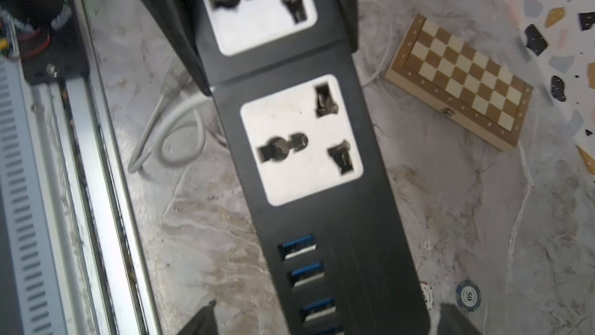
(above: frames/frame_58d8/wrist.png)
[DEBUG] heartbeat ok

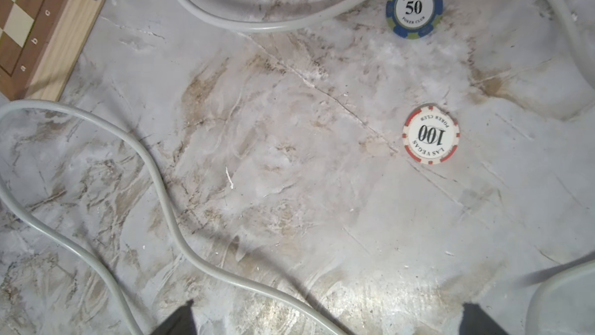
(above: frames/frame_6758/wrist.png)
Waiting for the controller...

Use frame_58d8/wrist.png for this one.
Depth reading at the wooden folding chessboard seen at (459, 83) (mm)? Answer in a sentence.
That's 495 millimeters.
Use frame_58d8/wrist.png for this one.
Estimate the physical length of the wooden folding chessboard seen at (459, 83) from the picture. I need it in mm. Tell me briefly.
About 241 millimeters.
